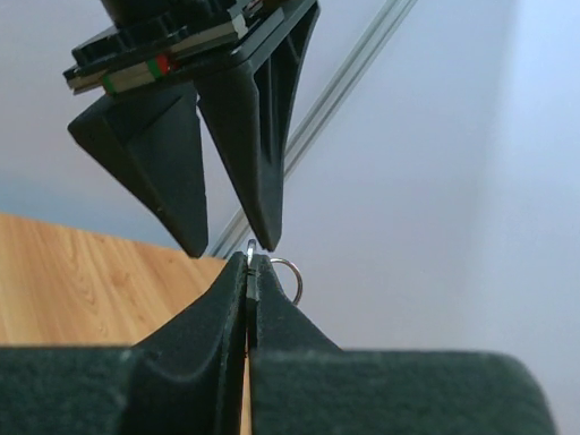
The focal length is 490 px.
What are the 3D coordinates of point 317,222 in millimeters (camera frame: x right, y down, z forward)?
(47, 8, 848)

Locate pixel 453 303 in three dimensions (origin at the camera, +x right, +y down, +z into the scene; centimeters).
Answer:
(22.3, 11.6, 67.9)

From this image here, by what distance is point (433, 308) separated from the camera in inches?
27.32

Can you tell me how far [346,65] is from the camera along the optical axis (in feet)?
2.786

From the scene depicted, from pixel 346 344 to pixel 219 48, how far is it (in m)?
0.659

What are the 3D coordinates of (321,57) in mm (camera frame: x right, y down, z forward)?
(52, -271, 816)

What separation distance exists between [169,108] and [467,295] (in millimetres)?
562

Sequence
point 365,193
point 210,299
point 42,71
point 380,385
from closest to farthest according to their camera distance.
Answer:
point 380,385 → point 210,299 → point 42,71 → point 365,193

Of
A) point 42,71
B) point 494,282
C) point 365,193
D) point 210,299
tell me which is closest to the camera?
point 210,299

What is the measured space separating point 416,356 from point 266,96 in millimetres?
185

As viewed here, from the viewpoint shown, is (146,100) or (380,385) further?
(146,100)

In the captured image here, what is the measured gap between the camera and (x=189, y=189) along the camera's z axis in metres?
0.225

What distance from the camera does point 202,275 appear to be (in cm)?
81.7

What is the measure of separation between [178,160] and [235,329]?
144 millimetres

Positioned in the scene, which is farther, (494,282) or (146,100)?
(494,282)

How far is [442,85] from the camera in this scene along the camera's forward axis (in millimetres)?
757

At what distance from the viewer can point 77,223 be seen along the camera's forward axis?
0.736 meters

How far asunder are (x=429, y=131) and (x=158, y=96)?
612 mm

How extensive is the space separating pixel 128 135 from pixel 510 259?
582 millimetres

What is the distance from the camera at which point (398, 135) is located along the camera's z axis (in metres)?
0.789

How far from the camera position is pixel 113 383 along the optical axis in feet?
0.107

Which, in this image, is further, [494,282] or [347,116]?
[347,116]

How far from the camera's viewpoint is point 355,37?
0.832 meters
